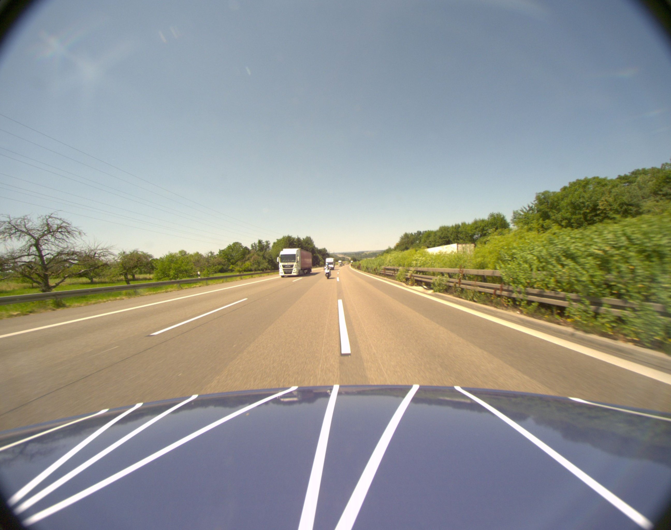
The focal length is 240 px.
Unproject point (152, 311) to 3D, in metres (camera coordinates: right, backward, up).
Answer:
(-7.52, -9.61, -1.79)

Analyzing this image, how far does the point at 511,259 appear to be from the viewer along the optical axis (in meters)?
7.08

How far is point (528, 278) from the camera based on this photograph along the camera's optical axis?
19.3 feet

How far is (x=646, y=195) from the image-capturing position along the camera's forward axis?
77.9ft

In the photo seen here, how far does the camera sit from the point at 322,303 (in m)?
10.1

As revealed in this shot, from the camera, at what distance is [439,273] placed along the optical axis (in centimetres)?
1155

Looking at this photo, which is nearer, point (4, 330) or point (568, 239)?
point (568, 239)

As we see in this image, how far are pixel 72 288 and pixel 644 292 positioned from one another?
59.0 metres

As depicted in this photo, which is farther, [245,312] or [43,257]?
[43,257]

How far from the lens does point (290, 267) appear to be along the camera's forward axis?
3173 cm

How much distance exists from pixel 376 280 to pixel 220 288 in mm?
13222

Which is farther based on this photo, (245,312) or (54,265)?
(54,265)

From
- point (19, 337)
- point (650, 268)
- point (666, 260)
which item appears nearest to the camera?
point (666, 260)

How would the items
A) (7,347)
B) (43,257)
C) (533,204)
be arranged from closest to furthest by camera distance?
(7,347)
(43,257)
(533,204)

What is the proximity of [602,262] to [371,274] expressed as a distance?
2596 centimetres

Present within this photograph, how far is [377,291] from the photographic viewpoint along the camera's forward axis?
14.3 metres

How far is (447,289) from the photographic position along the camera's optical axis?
10.6 meters

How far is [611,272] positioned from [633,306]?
0.88 m

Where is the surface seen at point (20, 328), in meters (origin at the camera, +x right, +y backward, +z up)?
(-10.11, -7.53, -1.93)

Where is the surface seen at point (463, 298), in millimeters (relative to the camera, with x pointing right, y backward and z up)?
(4843, -9025, -1168)

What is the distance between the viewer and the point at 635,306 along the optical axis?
3.74 m

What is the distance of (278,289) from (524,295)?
44.3ft

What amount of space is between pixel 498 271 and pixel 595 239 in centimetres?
278
